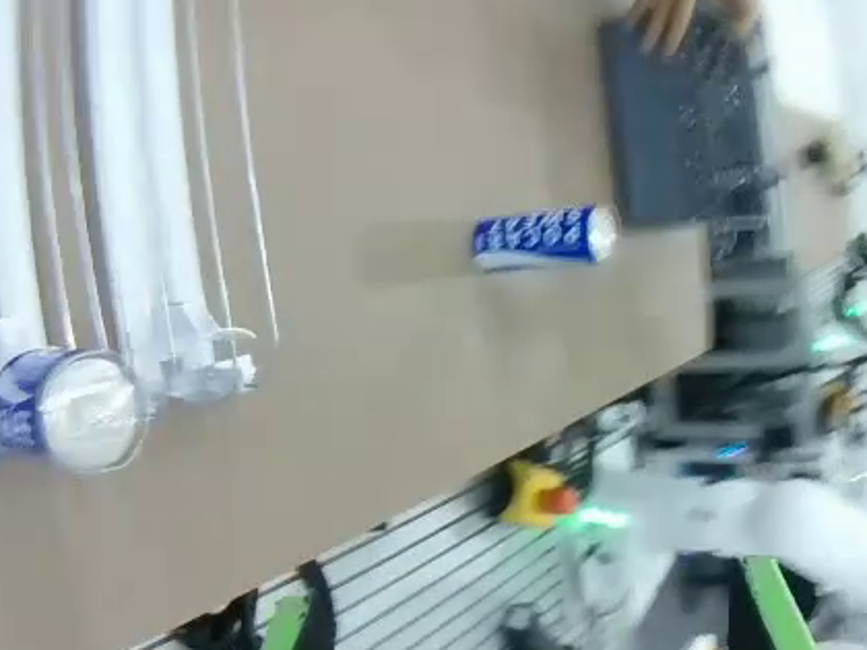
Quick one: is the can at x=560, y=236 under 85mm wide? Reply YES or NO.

YES

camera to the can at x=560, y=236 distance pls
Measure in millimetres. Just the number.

650

